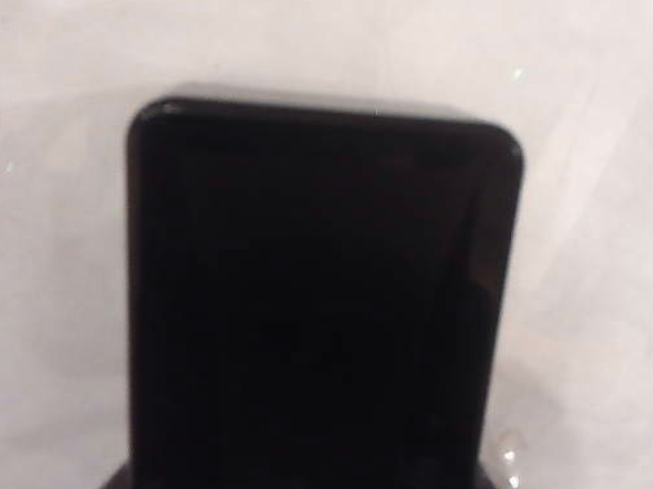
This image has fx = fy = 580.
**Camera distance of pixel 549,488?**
Maybe 11 centimeters.

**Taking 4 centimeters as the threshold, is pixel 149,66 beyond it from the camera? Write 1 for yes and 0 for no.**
1

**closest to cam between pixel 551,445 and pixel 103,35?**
Pixel 103,35 is closer to the camera.

